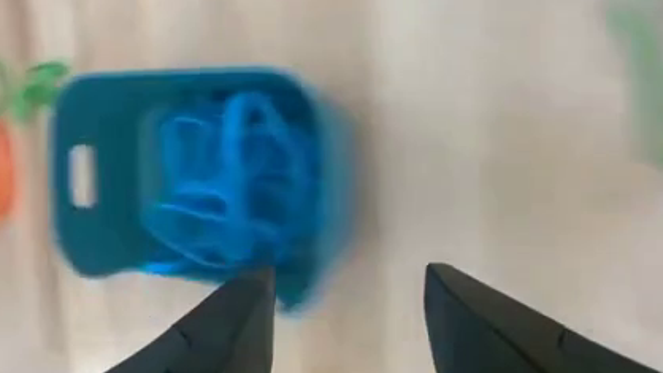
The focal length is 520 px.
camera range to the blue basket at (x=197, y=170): 256 mm
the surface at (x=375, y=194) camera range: 258 mm
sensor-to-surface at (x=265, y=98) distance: 227 mm
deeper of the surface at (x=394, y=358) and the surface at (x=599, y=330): The surface at (x=394, y=358)
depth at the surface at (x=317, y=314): 277 mm
